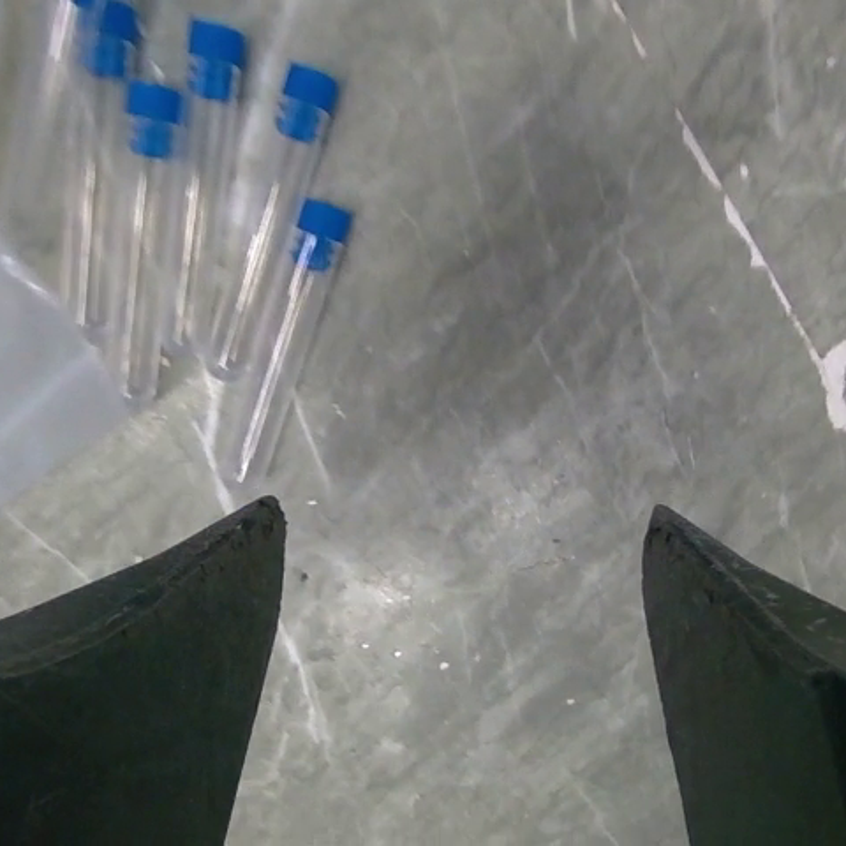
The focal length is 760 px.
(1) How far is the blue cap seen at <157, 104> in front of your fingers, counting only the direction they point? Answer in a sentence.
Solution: Projected onto the approach axis, the distance from the fingertips to the blue cap seen at <157, 104> comes to 9.8cm.
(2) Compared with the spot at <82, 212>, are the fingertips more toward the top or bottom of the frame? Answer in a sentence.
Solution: The fingertips are closer to the bottom edge than the spot at <82, 212>.
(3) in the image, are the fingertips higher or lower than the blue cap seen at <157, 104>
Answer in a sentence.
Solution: In the image, the fingertips appear lower than the blue cap seen at <157, 104>.
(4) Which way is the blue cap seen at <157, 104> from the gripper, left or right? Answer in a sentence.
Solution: Compared with the jaws, the blue cap seen at <157, 104> is off to the left.
